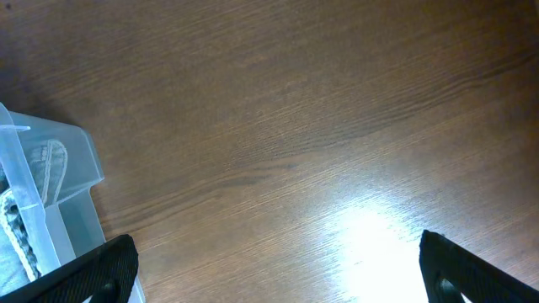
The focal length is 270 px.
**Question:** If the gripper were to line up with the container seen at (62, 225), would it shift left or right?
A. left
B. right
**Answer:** A

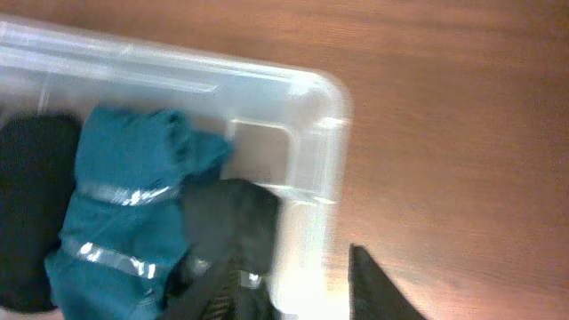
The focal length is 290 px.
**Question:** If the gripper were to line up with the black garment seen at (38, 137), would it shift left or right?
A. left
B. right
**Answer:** A

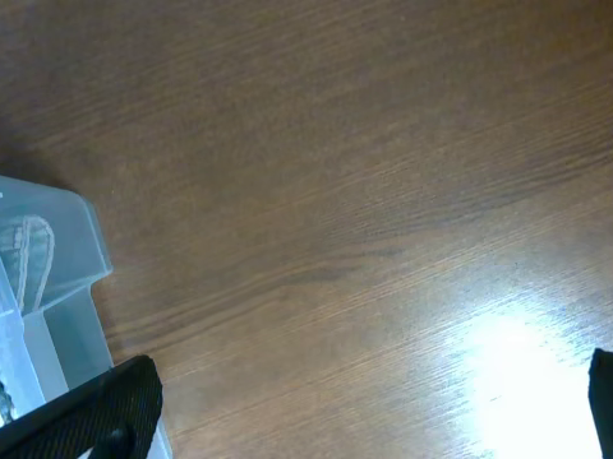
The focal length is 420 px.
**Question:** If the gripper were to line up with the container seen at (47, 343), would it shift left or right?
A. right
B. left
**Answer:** B

